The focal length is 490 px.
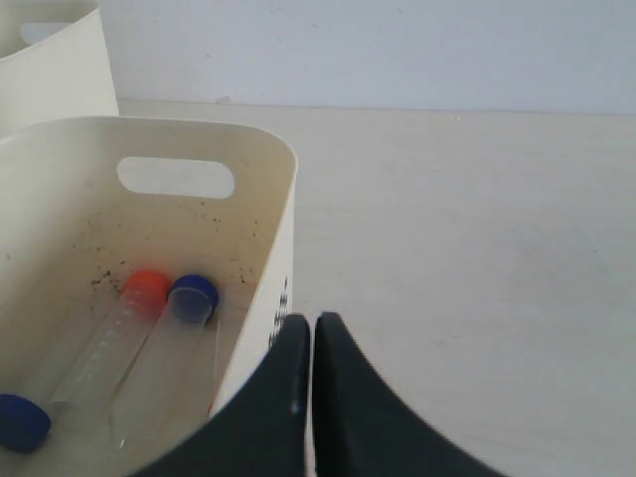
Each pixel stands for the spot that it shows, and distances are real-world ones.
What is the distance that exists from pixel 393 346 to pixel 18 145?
0.874 feet

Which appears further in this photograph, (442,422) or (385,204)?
(385,204)

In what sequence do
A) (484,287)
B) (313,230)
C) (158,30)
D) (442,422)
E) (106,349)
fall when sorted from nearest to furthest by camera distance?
(442,422) → (106,349) → (484,287) → (313,230) → (158,30)

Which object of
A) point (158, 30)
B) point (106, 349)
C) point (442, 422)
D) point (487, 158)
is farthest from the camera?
point (158, 30)

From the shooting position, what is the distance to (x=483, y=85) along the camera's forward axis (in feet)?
2.058

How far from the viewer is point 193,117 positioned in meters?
0.650

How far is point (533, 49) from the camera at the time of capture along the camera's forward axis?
1.945 ft

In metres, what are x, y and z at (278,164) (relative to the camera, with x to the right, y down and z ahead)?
(-0.022, -0.031, 0.280)

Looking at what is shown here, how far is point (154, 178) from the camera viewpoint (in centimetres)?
52.2

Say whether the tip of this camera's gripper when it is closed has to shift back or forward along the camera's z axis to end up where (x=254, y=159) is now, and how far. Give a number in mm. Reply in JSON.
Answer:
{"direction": "forward", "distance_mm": 175}

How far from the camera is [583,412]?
298 mm

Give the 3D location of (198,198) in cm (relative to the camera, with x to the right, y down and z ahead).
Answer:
(-7.8, -1.3, 32.3)

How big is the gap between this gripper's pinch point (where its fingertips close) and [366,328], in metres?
0.241

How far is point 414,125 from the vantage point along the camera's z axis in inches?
24.60

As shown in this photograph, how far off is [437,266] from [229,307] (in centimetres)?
17.2

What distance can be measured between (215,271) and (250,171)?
9.4cm

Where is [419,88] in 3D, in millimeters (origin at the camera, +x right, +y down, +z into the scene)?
(134, -168, 639)

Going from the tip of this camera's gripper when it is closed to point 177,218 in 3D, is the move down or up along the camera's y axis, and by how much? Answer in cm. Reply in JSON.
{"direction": "up", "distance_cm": 3.2}

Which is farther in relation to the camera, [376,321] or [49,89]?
[49,89]

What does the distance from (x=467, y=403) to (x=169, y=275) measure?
22.4cm

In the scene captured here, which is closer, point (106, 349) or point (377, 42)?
point (106, 349)

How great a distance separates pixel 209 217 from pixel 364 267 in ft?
0.464

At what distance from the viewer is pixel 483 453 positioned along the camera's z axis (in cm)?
27.9

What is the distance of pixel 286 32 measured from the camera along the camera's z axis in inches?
24.24

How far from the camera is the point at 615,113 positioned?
0.631m

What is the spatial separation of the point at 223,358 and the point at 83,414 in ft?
0.285

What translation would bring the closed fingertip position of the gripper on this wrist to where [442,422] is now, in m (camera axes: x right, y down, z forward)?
(0.076, 0.090, 0.174)
